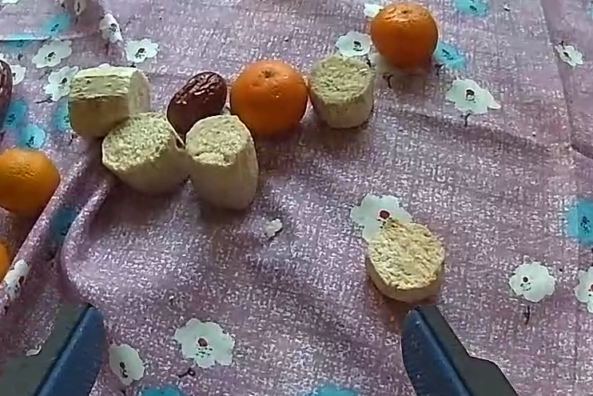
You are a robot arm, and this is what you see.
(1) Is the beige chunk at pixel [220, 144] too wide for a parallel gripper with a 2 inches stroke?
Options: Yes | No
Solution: No
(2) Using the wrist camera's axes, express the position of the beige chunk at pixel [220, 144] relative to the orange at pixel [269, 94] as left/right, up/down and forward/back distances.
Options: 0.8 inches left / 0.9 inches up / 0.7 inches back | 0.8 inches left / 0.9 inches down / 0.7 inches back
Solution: 0.8 inches left / 0.9 inches down / 0.7 inches back
